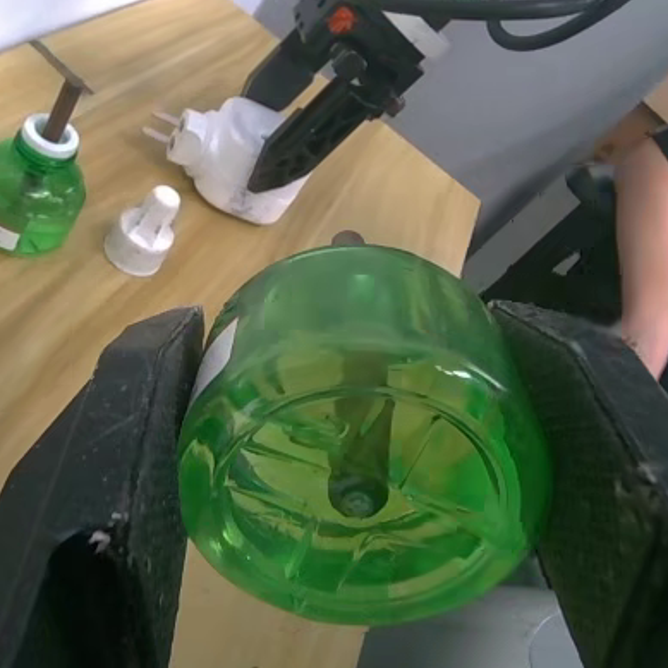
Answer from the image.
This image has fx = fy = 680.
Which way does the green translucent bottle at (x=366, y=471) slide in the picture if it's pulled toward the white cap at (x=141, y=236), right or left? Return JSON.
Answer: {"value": "left"}
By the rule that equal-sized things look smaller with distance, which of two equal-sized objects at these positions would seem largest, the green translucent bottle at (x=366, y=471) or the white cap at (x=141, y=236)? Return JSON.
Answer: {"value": "the green translucent bottle"}
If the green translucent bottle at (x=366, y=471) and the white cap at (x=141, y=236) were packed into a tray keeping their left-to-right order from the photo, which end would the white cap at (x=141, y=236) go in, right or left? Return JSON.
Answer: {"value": "left"}
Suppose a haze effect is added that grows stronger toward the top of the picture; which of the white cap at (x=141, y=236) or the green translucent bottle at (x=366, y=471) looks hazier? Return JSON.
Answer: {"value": "the white cap"}
